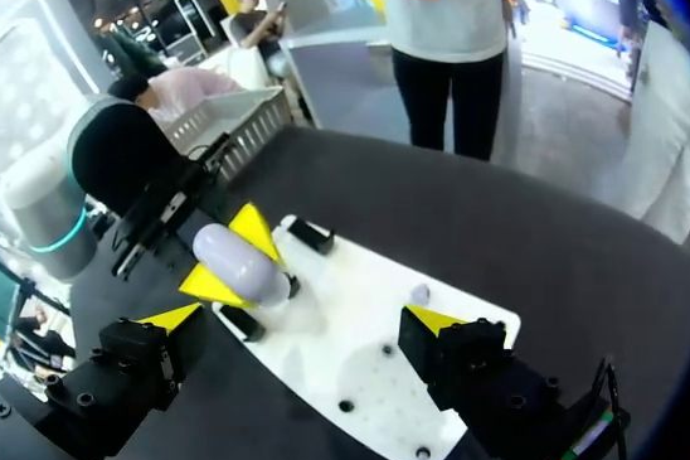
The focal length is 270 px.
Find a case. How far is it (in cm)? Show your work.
Position in the image: (242, 264)
Edge pixels: (227, 286), (255, 248)
Size in the image = √((255 − 227)² + (286 − 248)²) = 47 px
Real size ≈ 2.2 cm
Distance = focal length × real size ÷ size in the image = 270 × 2.2 ÷ 47 = 12.6 cm
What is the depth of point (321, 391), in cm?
19.9
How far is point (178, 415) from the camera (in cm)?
21.8
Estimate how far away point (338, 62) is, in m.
1.511
